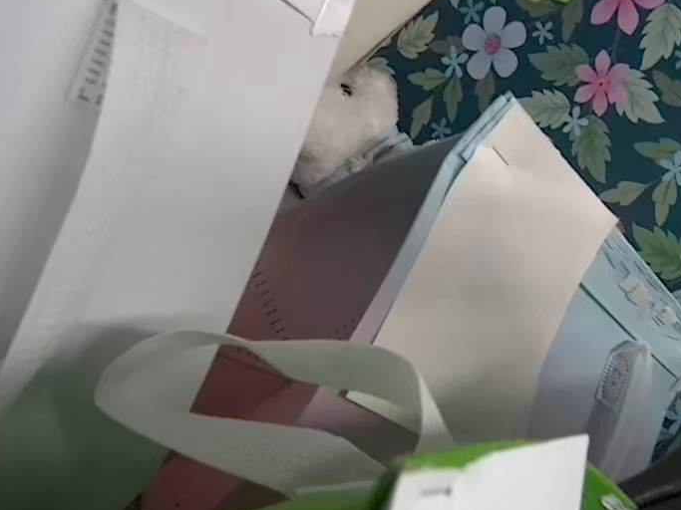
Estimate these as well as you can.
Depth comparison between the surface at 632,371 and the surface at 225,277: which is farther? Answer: The surface at 632,371 is further.
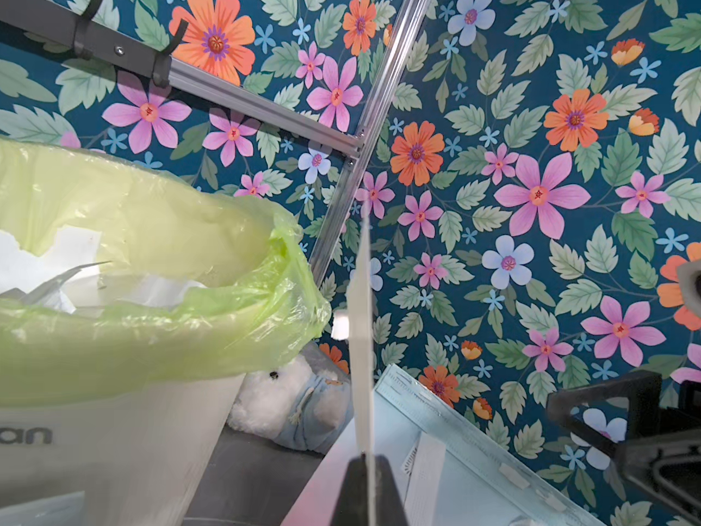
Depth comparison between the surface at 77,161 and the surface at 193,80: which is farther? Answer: The surface at 193,80 is further.
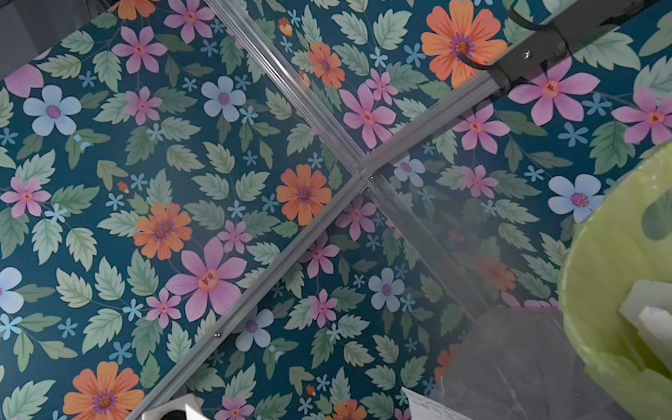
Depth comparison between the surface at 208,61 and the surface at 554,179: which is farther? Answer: The surface at 208,61 is further.
